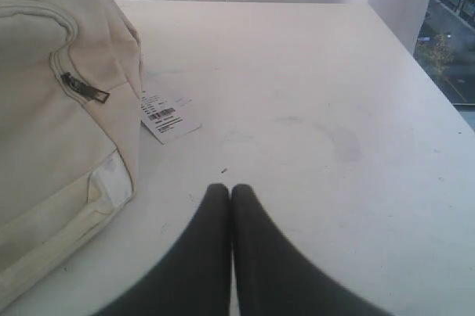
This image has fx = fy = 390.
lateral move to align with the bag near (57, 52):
118 millimeters left
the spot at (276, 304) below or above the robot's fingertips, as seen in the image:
below
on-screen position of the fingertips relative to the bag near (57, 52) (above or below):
below
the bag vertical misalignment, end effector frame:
17 millimeters up
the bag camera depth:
279 millimeters
